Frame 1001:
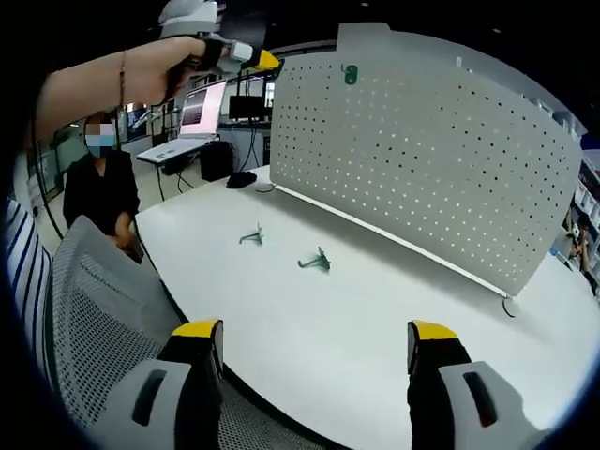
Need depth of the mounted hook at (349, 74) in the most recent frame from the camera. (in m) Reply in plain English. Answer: The camera is 0.297 meters from the mounted hook at (349, 74) in the most recent frame.
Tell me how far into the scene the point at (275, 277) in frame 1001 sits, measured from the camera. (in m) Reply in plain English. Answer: About 0.286 meters.
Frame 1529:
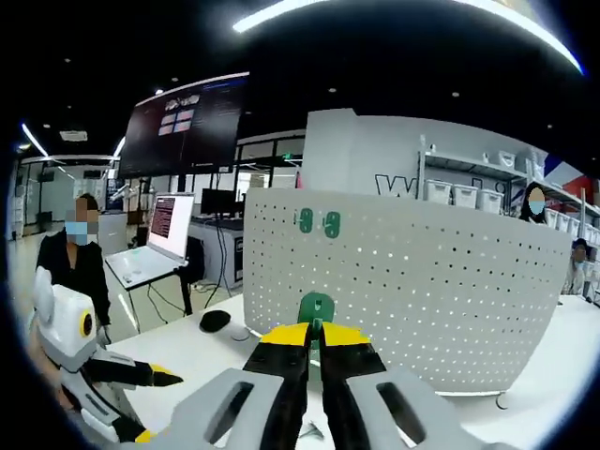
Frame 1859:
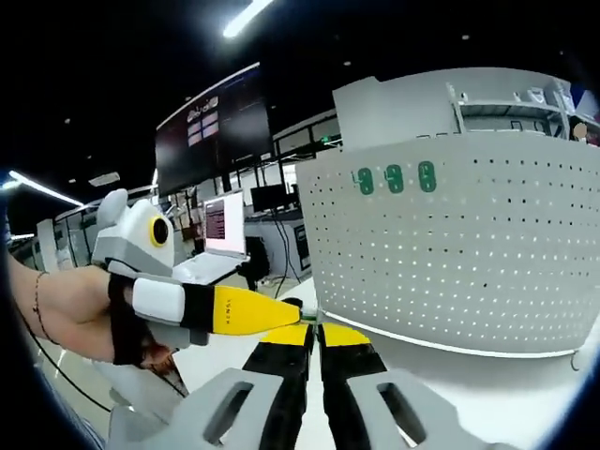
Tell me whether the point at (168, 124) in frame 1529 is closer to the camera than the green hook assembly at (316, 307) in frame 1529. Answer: No
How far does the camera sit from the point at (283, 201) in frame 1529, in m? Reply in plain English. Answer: Estimated at 0.382 meters.
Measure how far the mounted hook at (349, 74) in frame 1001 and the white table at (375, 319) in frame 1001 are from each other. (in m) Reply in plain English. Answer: They're about 0.431 meters apart.
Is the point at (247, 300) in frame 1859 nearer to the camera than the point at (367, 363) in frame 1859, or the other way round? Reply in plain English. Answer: Looks like the point at (367, 363) in frame 1859.
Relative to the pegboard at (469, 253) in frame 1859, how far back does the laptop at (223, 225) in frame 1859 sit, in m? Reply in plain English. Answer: The laptop at (223, 225) in frame 1859 is farther by 0.503 meters.
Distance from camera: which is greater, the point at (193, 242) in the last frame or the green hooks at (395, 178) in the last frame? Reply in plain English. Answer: The point at (193, 242) in the last frame is further.
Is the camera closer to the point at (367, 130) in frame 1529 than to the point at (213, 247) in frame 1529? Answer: No
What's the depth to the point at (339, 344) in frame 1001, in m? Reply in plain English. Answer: 0.205 meters from the camera.
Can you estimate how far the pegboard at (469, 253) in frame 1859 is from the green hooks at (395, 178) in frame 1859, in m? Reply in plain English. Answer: approx 0.163 meters
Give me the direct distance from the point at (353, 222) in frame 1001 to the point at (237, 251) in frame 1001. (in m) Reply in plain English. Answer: 0.256 meters
